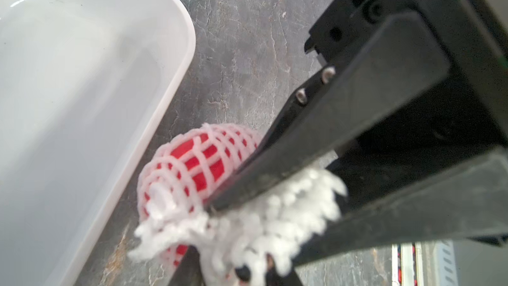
The TCP reaches the apple near x=201, y=166 after a tool-frame translation of 0.011m left, 0.036m up and 0.006m forward.
